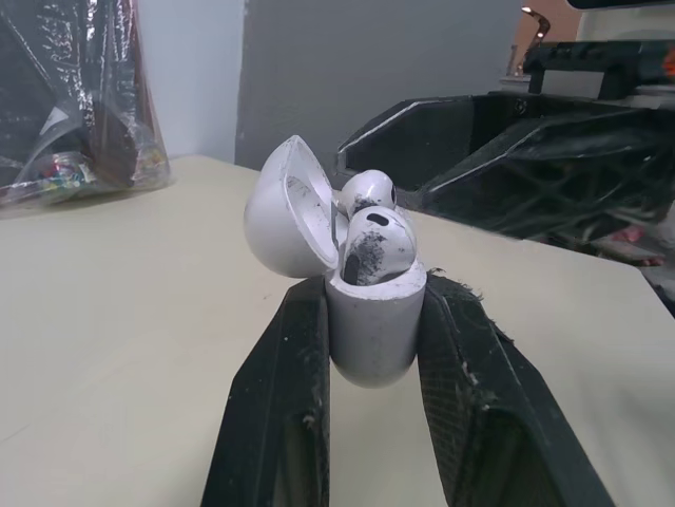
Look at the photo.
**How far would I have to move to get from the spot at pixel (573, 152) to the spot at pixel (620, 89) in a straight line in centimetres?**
3cm

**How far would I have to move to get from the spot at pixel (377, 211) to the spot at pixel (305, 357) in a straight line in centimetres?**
3cm

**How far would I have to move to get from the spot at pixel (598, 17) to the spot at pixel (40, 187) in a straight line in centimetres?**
49cm

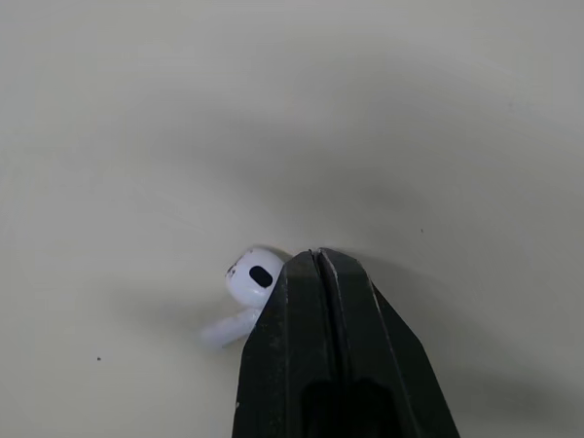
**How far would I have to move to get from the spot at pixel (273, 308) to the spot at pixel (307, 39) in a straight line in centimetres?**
7cm

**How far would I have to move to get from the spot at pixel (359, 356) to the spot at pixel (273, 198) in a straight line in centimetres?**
5cm

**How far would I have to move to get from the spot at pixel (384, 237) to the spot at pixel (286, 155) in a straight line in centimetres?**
3cm

